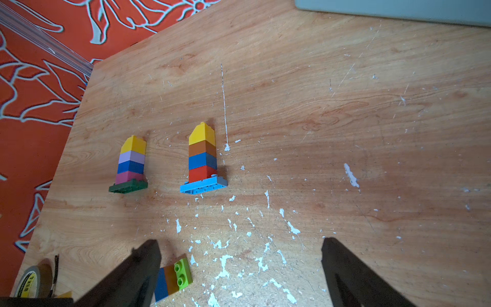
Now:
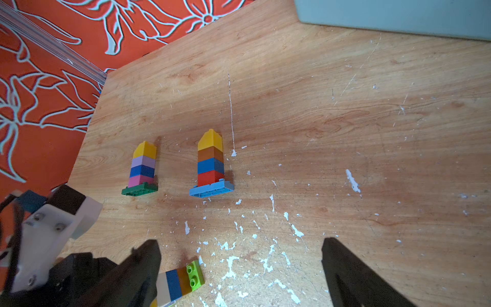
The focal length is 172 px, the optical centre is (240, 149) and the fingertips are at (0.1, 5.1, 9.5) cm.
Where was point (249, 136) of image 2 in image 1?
[243, 129]
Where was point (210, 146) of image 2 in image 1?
[202, 140]
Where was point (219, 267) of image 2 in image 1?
[212, 266]
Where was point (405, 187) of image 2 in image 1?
[405, 181]
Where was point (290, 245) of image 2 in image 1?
[285, 243]
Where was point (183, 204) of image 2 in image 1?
[174, 201]
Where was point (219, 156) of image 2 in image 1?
[211, 151]
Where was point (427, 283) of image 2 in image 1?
[428, 280]
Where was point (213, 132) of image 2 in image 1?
[205, 125]
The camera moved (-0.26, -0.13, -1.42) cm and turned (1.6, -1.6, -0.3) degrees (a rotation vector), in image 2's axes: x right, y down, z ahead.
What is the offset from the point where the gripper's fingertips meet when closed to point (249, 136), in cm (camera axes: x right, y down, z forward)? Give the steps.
Match in image 1: (243, 129)
Lens distortion: small
With the camera's turn undone = (243, 129) rotated by (-1.6, 1.6, 0.3) degrees = (248, 134)
Disparity in y = 134 − 136 = -2 px, too small to triangulate
Estimated depth ≈ 30.1 cm
Right of the camera ≈ 1.6 cm
Down from the camera ≈ -2.1 cm
From the fingertips = (right, down, depth) − fingertips = (1.6, -2.1, 30.1) − (0.1, 5.1, 9.5) = (1.5, -7.2, 20.6) cm
Is that point where the fingertips would close? no
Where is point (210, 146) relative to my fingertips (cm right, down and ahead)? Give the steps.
Match in image 1: (202, 140)
Lens distortion: small
With the camera's turn undone = (202, 140) rotated by (-1.6, 1.6, 0.3) degrees = (207, 145)
Disparity in x = 207 − 210 = -3 px, too small to triangulate
Estimated depth ≈ 29.0 cm
Right of the camera = (x − centre x) × depth ÷ focal length = (210 − 240) × 29.0 ÷ 172 = -5.1 cm
Down from the camera = (y − centre y) × depth ÷ focal length = (146 − 149) × 29.0 ÷ 172 = -0.5 cm
From the fingertips = (right, down, depth) − fingertips = (-5.1, -0.5, 29.0) − (0.1, 5.1, 9.5) = (-5.2, -5.6, 19.5) cm
Is that point where the fingertips would close? no
